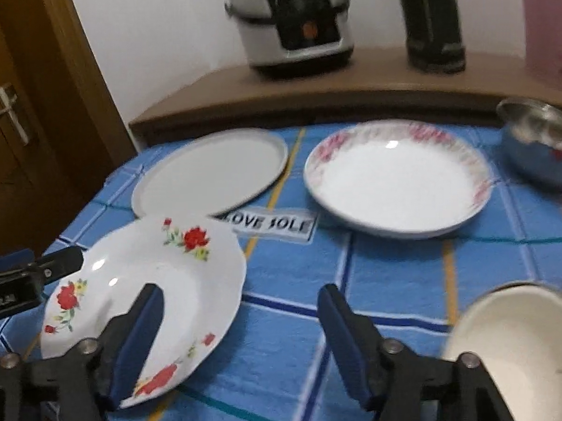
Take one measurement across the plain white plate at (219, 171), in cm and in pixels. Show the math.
True span ~ 20.1 cm
Edges: (133, 209), (285, 144)
Apparent span = sqrt((285 - 133)**2 + (209 - 144)**2) = 165 px
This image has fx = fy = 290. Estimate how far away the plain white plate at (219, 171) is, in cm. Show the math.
Depth = focal length * true span / apparent span = 290 * 20.1 / 165 = 35.3 cm
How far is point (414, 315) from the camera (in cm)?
14.3
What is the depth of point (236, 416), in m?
0.129
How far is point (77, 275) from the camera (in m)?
0.232
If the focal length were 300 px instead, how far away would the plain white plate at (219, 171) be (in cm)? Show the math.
Depth = focal length * true span / apparent span = 300 * 20.1 / 165 = 36.5 cm
